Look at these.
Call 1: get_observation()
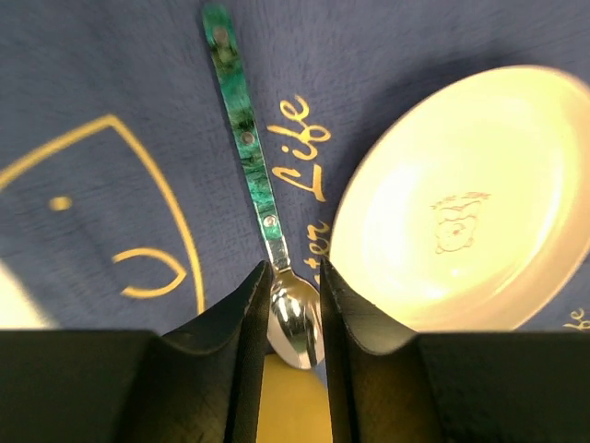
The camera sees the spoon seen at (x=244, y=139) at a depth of 17.7 centimetres.
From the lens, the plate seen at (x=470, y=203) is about 23.8 centimetres away.
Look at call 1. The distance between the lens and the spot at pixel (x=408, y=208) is 22.5 centimetres.
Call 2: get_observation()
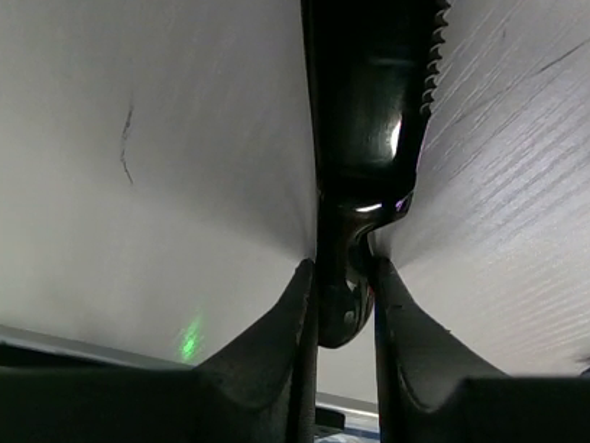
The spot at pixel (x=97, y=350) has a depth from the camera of 29.3 centimetres.
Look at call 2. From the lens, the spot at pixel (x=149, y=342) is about 25.9 centimetres away.
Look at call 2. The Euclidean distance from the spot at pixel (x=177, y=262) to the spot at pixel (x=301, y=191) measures 6.2 centimetres.
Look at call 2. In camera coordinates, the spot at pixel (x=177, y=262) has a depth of 16.9 centimetres.
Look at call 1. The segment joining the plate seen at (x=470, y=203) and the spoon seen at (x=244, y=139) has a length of 15.6 centimetres.
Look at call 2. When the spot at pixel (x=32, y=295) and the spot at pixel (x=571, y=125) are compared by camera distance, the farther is the spot at pixel (x=32, y=295).
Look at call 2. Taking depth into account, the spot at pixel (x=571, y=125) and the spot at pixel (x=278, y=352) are 6.0 centimetres apart.
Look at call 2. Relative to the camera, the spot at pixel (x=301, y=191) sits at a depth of 12.2 centimetres.
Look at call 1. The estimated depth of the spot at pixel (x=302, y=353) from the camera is 23.5 centimetres.
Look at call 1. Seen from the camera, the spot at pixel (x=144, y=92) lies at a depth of 15.9 centimetres.
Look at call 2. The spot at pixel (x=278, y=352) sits 8.7 centimetres from the camera.
